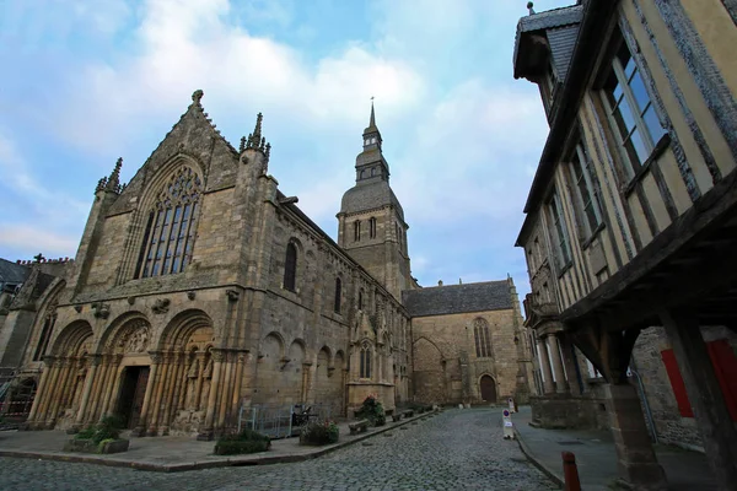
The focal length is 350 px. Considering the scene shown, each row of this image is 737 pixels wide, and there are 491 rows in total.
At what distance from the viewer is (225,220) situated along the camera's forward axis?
13500mm

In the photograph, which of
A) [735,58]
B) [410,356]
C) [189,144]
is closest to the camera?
[735,58]

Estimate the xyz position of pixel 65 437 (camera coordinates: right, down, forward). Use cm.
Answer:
(-981, 623, 1134)

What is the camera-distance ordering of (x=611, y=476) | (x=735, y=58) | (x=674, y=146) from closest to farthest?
(x=735, y=58) → (x=674, y=146) → (x=611, y=476)

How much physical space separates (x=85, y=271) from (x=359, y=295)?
13.8m

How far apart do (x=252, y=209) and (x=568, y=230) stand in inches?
415

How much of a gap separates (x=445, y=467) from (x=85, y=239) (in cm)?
1773

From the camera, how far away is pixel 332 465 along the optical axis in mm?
7457

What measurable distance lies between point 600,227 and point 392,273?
28187 mm

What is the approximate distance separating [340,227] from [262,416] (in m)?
26.9

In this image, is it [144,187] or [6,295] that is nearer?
[144,187]

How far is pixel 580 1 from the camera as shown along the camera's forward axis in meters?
7.87

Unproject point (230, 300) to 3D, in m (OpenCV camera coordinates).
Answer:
(-4.59, 1.82, 11.64)

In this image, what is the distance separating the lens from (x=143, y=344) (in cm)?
1320

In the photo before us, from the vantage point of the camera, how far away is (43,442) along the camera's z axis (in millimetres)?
10203

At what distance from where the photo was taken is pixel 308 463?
7805 millimetres

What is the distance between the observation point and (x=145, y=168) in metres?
17.0

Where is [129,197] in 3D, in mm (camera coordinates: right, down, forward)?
(-11307, -2296, 16578)

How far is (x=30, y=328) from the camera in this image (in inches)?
762

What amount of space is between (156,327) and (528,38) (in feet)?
46.7

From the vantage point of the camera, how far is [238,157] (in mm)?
14594

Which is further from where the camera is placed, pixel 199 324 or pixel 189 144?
pixel 189 144
